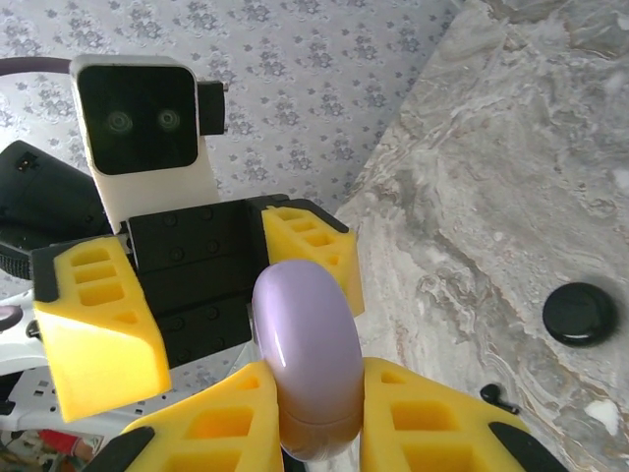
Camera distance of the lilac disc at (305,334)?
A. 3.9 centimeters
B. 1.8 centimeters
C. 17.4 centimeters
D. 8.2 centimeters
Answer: D.
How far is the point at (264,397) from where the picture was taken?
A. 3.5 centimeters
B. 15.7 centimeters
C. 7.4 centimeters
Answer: C.
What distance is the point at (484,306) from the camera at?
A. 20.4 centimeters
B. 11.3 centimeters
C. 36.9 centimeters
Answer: C.
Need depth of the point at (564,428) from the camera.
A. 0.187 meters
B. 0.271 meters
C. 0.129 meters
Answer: B.
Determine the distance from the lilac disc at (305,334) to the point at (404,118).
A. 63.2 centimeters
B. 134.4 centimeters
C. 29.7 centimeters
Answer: A.
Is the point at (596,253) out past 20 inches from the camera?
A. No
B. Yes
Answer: A.
